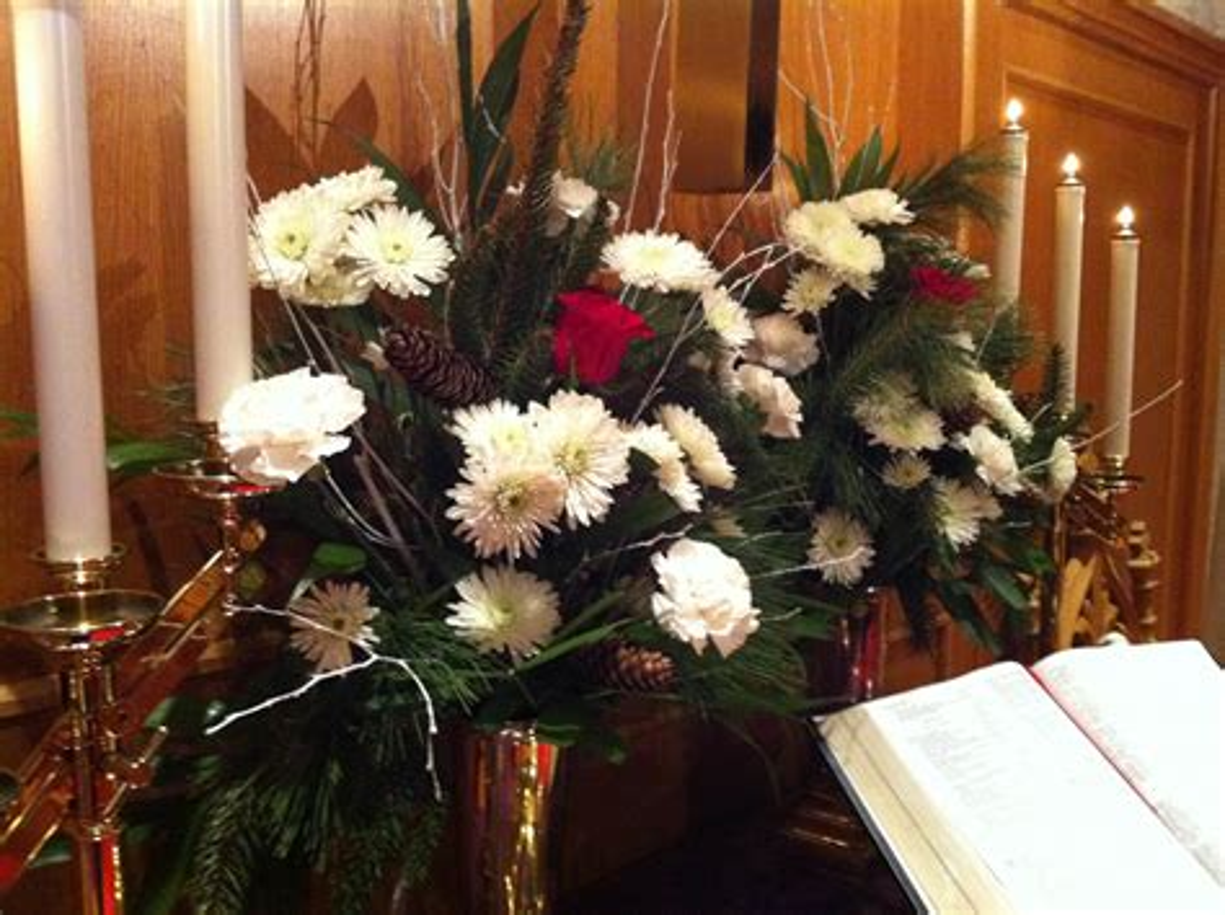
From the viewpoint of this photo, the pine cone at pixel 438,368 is 4 ft away.
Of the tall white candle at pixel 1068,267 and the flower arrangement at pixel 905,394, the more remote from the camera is the tall white candle.
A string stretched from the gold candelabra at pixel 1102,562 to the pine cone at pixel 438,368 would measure 3 ft.
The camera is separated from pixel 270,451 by 3 ft.
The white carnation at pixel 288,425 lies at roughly 3 ft from the camera.
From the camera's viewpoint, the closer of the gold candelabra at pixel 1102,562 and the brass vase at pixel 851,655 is the brass vase.
